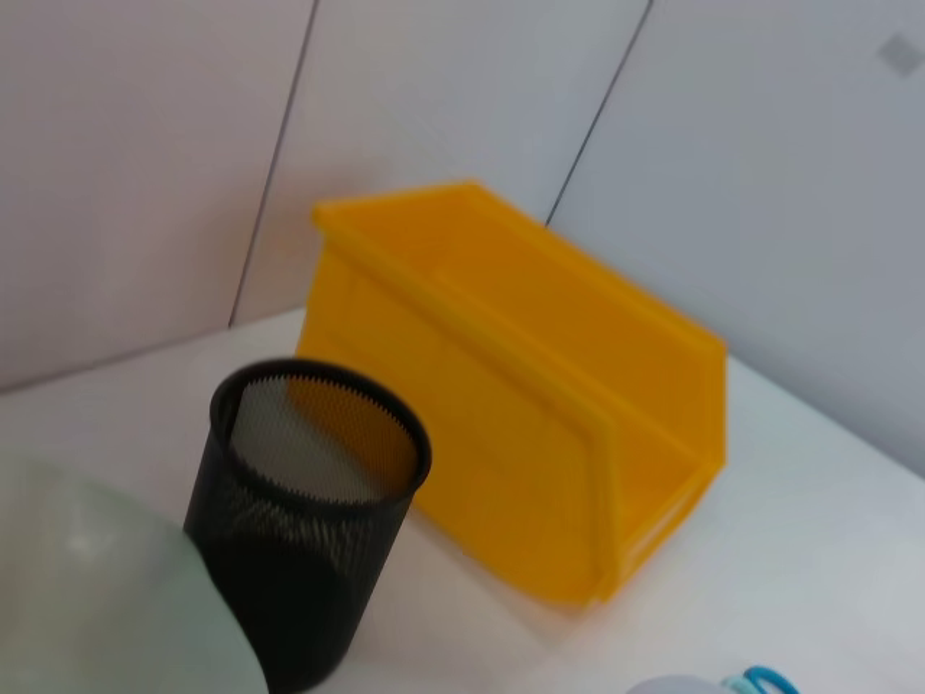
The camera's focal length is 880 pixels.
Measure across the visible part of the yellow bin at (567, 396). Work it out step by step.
True span ≈ 16.4 cm
Edge pixels: (416, 498), (575, 249)
Span in pixels = √((575 - 416)² + (498 - 249)²) = 295 px
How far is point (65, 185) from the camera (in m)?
0.389
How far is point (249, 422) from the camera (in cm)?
35.4
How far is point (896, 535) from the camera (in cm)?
61.0
